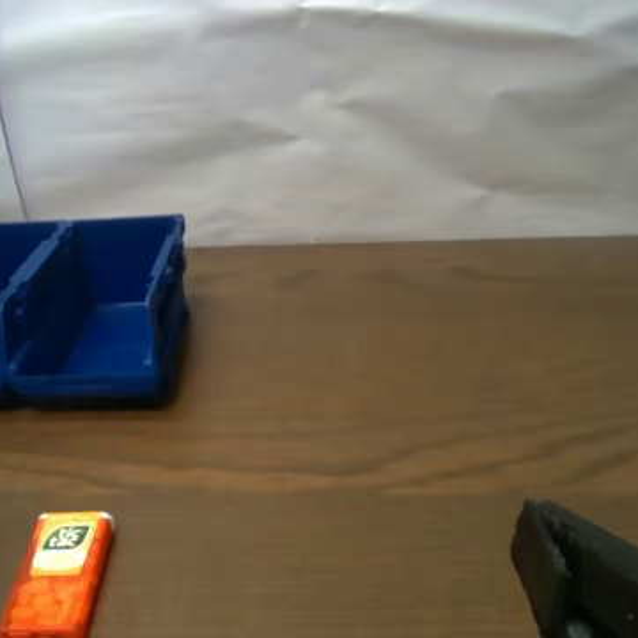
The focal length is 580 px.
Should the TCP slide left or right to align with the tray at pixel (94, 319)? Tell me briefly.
The answer is left.
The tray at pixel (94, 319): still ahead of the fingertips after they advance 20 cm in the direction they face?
yep
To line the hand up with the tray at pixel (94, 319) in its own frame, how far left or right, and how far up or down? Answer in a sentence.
Move the gripper 13.3 cm to the left and 14.7 cm down.
